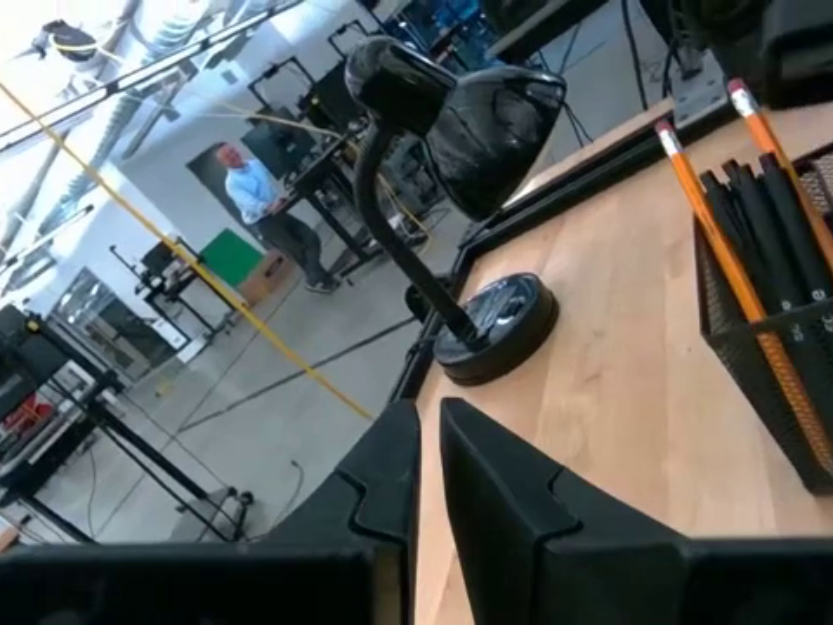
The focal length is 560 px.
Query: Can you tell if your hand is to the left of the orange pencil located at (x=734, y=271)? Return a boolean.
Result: True
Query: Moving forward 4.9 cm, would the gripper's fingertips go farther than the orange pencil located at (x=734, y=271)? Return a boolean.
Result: False
